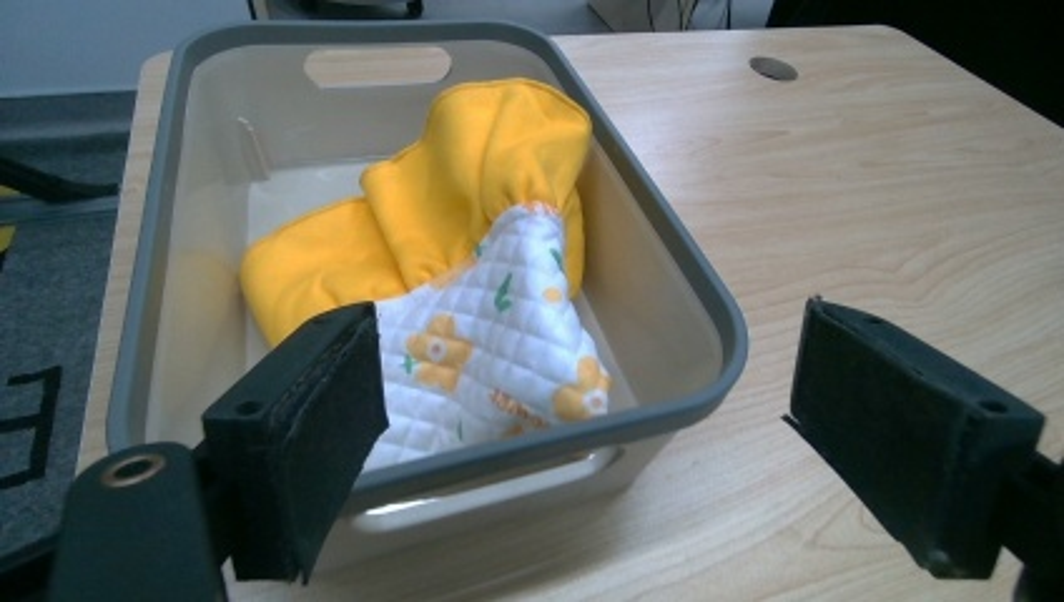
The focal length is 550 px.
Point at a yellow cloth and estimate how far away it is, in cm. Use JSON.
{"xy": [498, 156], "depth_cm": 22.5}
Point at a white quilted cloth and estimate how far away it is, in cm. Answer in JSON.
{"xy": [498, 374], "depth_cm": 19.5}
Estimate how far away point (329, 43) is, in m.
0.30
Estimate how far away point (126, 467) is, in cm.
6.1
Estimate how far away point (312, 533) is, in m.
0.07
